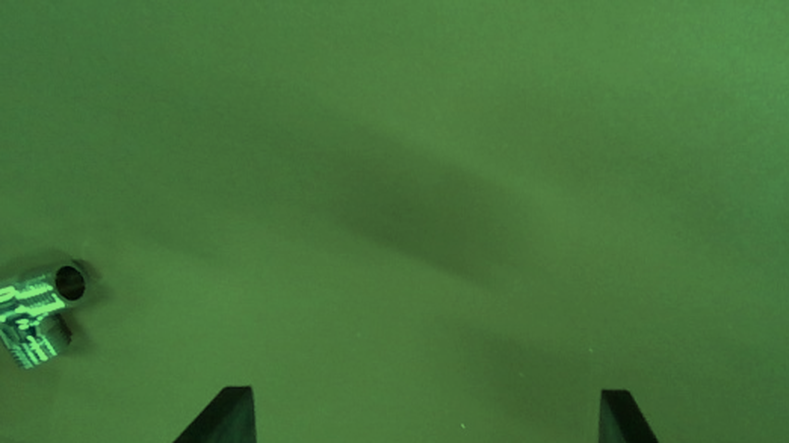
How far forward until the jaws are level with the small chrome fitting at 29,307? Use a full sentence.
The forward distance from the fingertips along the tool axis to the small chrome fitting at 29,307 is 0.066 metres.
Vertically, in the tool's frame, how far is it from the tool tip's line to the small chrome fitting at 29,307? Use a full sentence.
To bring the jaws onto the small chrome fitting at 29,307 vertically in the wrist view, the gripper should travel 0.014 metres up.
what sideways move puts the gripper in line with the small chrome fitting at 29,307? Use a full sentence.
The side offset from the fingertips to the small chrome fitting at 29,307 works out to 0.161 metres left.
